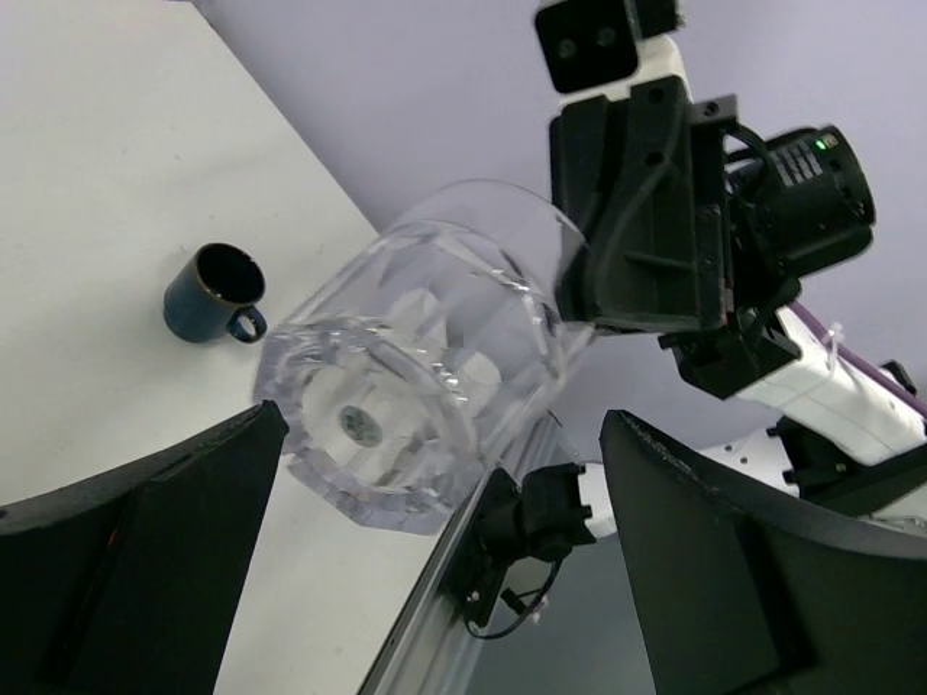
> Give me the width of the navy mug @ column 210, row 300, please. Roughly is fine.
~8 cm.
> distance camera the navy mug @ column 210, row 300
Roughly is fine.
~46 cm.
